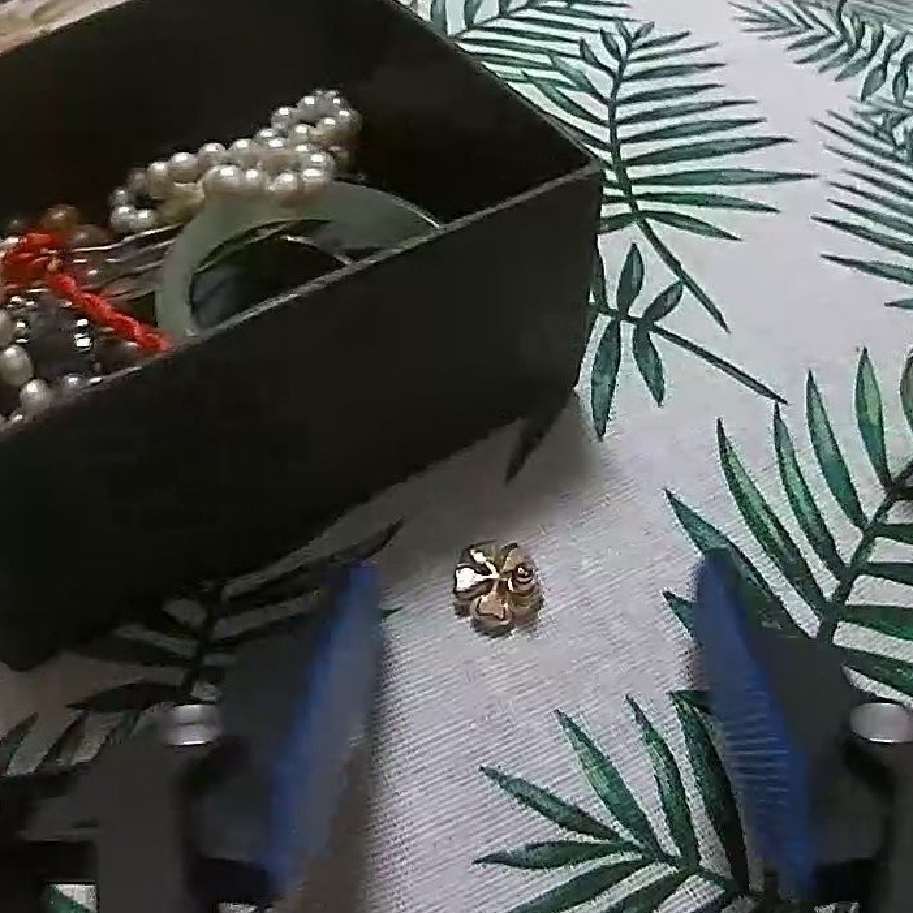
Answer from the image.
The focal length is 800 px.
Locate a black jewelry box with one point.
224,446
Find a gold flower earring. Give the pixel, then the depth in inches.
491,588, 5.3 in
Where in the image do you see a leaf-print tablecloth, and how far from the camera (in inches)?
799,211, 8.3 in
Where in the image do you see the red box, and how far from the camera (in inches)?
No red box visible
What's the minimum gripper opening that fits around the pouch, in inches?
Not in frame
